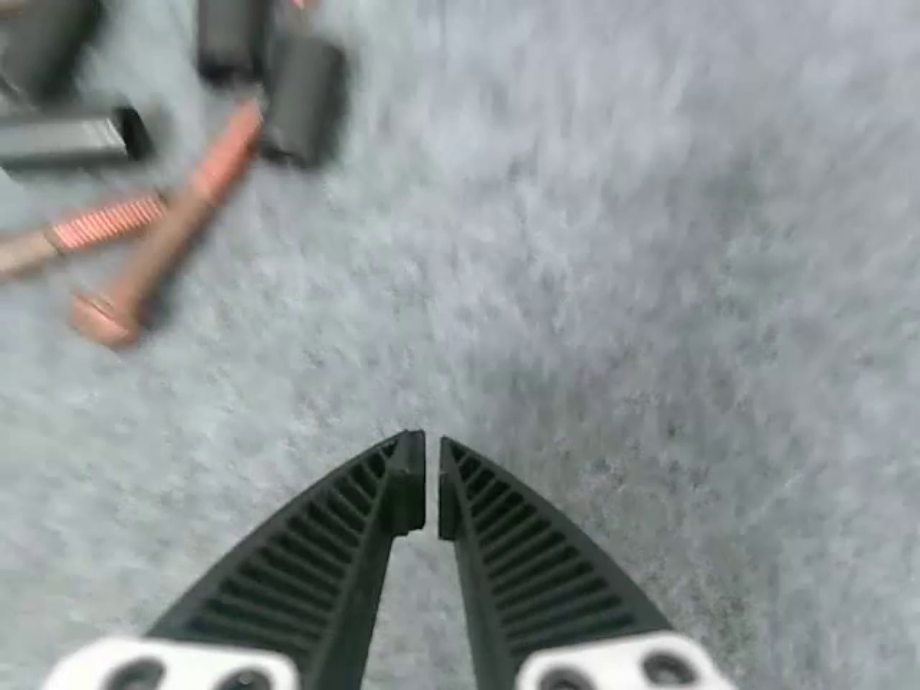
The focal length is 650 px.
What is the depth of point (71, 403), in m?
0.174
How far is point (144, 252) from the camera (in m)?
0.171
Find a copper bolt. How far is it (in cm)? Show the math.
Position in the image: (107, 316)
Edge pixels: (89, 336), (252, 150)
Size in pixels = sqrt((252 - 89)^2 + (336 - 150)^2) = 247 px
Real size: about 6.6 cm
Distance from the camera = focal length * real size / size in pixels = 650 * 6.6 / 247 = 17.4 cm
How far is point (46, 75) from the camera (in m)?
0.174
